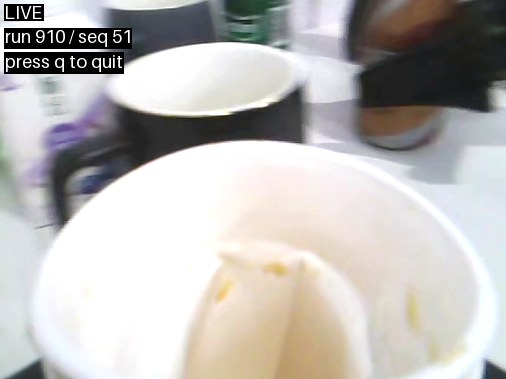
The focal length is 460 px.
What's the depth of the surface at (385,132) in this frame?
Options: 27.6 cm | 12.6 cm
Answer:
27.6 cm
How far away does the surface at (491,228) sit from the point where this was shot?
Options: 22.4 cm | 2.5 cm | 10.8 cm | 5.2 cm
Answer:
22.4 cm
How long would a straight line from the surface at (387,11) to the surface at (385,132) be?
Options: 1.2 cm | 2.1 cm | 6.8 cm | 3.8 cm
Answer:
6.8 cm
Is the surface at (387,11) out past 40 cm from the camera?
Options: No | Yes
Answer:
No
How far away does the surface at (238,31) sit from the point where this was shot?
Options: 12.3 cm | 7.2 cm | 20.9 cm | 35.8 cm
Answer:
35.8 cm
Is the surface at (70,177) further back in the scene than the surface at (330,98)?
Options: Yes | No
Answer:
No
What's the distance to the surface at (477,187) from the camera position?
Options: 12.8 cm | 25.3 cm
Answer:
25.3 cm
